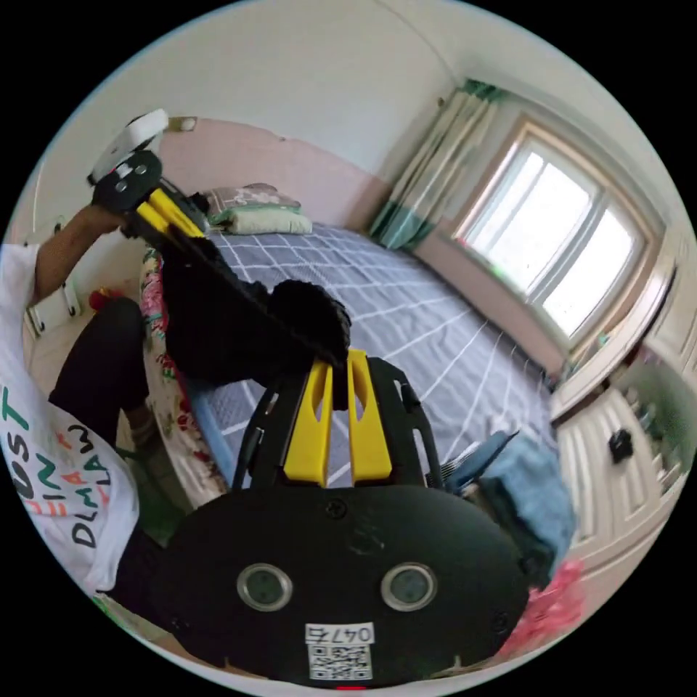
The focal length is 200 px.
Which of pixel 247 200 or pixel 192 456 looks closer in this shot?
pixel 192 456

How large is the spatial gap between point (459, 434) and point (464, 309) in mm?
1213

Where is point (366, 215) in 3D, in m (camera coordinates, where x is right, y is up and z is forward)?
(0.146, 1.304, 1.679)

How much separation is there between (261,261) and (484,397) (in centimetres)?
113.1

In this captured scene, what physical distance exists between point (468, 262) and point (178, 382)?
6.648ft

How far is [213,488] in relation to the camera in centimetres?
25.3

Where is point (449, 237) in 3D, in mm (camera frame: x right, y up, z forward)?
(892, 1043, 1556)

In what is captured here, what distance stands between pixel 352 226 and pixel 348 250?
0.709 metres

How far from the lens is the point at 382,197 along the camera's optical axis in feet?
5.242

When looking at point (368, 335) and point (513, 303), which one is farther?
point (513, 303)

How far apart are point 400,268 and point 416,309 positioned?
0.546 metres

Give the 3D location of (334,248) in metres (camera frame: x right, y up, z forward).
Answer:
(-0.100, 0.631, 1.141)

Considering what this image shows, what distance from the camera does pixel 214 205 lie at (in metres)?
0.713

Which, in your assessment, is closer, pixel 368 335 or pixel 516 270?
pixel 368 335

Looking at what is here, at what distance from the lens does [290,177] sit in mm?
1042

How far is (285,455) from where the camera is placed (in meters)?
0.064

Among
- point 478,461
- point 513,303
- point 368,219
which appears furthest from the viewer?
point 368,219

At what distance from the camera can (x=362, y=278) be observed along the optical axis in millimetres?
1009

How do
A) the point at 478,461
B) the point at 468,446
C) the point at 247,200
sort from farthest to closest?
the point at 247,200, the point at 468,446, the point at 478,461

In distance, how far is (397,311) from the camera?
0.933 meters

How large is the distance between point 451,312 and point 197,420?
144.4cm

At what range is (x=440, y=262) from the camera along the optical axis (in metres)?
1.684

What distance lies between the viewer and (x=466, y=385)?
788mm
